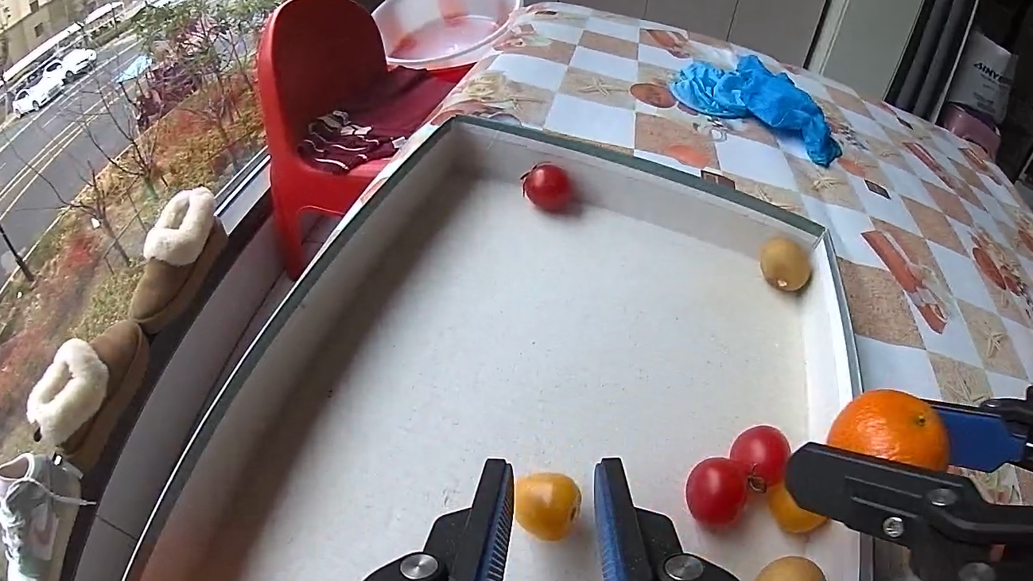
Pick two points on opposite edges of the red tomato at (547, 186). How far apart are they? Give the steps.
Real span ~ 2.7 cm
Endpoints: (530, 169), (568, 207)
Span in pixels = sqrt((568 - 530)**2 + (207 - 169)**2) = 54 px
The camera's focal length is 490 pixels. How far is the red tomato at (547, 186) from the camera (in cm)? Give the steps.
Distance from the camera = focal length * real span / span in pixels = 490 * 2.7 / 54 = 24.5 cm
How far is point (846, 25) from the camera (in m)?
1.087
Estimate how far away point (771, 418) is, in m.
0.189
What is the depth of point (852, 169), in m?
0.356
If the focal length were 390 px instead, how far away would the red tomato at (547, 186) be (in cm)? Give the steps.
Distance from the camera = focal length * real span / span in pixels = 390 * 2.7 / 54 = 19.5 cm
